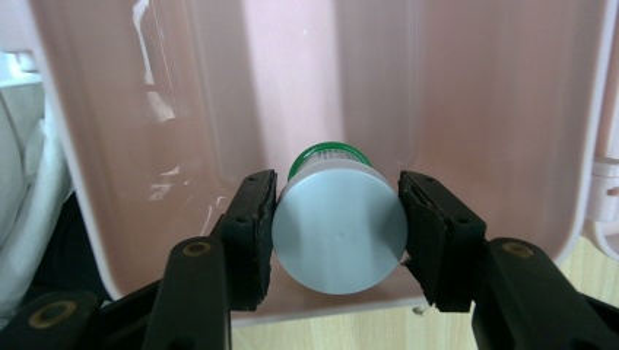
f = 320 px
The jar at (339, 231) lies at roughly 8.1 cm from the camera.
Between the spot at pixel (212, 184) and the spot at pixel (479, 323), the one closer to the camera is the spot at pixel (479, 323).
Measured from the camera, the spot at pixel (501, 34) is 13.5 cm away.
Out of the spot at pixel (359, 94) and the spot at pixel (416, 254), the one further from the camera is the spot at pixel (359, 94).
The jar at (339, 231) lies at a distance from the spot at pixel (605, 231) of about 10.4 cm.
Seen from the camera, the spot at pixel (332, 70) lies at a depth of 20.8 cm.
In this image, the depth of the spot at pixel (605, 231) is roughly 11.4 cm.
